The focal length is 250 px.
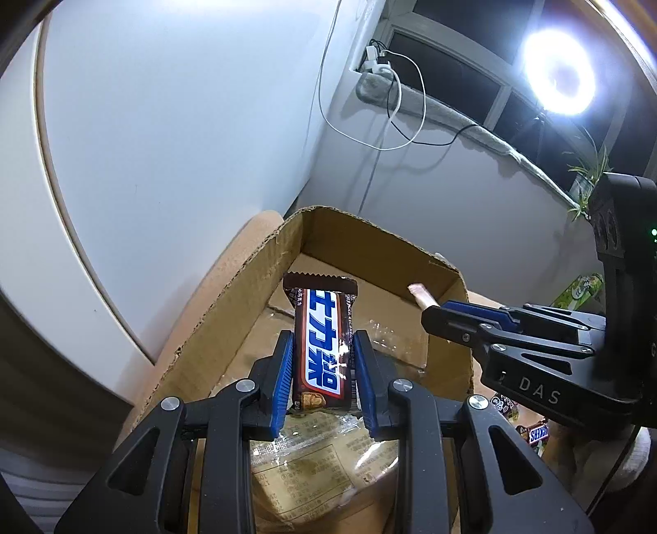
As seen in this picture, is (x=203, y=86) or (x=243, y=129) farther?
(x=243, y=129)

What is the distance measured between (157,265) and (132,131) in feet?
0.305

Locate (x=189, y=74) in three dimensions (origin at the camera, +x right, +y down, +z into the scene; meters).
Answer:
(-0.074, -0.109, 0.092)

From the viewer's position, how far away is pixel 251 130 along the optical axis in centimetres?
20.8

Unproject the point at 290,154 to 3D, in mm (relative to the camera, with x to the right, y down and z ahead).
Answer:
(-55, -195, 383)

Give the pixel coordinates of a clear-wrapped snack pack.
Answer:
(325, 460)

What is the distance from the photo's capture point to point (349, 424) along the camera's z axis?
131mm

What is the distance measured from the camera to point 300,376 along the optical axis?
0.324 ft

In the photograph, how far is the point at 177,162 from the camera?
12.6 cm

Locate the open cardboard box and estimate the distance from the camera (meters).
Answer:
(255,296), 0.185 meters

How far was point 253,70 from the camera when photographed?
5.91 inches

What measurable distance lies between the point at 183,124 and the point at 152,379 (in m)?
0.180

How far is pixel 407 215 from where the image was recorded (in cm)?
69.3

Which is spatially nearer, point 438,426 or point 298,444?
point 438,426

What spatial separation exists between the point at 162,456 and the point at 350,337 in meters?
0.093

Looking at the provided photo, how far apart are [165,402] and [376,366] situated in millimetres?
77

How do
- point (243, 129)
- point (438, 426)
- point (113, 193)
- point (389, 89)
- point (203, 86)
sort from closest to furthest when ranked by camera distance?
point (438, 426) < point (113, 193) < point (203, 86) < point (243, 129) < point (389, 89)

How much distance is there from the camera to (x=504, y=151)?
47.9 centimetres

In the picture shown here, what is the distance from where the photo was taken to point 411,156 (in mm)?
577
